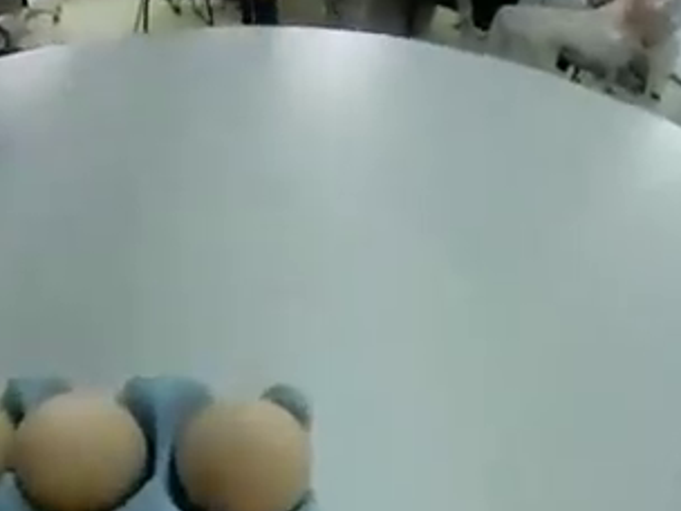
[request] Tell me which of pixel (256, 97) and pixel (316, 456) is more distant from the lens.
[reply] Pixel (256, 97)
[request] Along the optical axis, what's the offset from pixel (222, 247) to pixel (554, 267)?
[reply] Approx. 8.2 centimeters
[request] Which one is closer up, pixel (225, 202) or pixel (303, 337)?
[reply] Pixel (303, 337)
[request] How far off is pixel (225, 202) from pixel (554, 267)?
[reply] Approx. 23.3 centimeters
[request] Pixel (449, 433) is how far from the camera?
[reply] Approx. 21.7 centimeters
